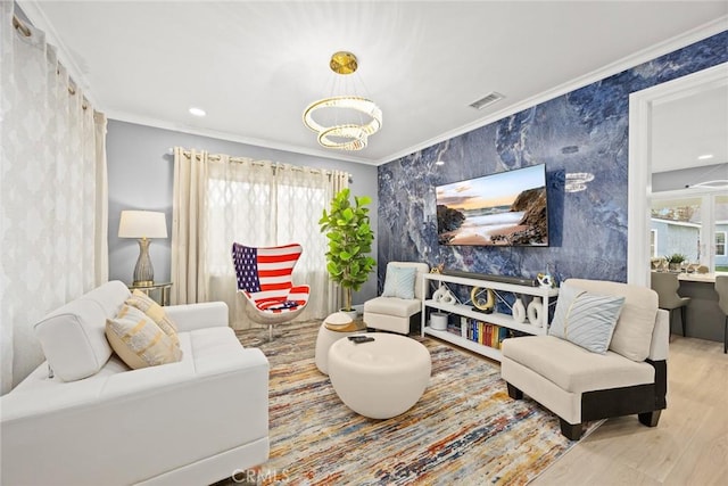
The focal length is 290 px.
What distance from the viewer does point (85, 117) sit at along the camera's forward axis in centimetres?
244

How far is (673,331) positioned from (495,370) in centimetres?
305

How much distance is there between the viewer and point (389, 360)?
1.92 metres

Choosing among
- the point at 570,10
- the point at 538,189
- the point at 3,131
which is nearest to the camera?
the point at 3,131

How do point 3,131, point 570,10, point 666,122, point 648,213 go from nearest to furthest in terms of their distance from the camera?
point 3,131 → point 570,10 → point 648,213 → point 666,122

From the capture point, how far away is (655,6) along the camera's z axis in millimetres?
1707

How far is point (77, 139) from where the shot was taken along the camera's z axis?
217 centimetres

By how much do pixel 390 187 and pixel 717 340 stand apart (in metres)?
4.53

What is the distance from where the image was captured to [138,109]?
3.08 metres

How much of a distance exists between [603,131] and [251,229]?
12.6 feet

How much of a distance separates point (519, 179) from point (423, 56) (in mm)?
1484

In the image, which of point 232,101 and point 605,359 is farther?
point 232,101

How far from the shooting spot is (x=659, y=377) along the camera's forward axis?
178cm

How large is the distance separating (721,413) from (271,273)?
164 inches

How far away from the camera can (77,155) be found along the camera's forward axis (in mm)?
2172

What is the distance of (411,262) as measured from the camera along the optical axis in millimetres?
4375

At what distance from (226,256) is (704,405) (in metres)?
4.64

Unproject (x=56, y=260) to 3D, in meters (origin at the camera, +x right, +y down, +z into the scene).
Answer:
(-1.93, 0.11, 1.80)

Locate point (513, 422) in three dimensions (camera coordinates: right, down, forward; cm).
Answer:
(97, 117, 187)

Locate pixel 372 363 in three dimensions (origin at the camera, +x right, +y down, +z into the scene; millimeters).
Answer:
(55, 778, 1855)

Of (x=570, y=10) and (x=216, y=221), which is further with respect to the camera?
(x=216, y=221)

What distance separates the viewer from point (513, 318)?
2779 mm
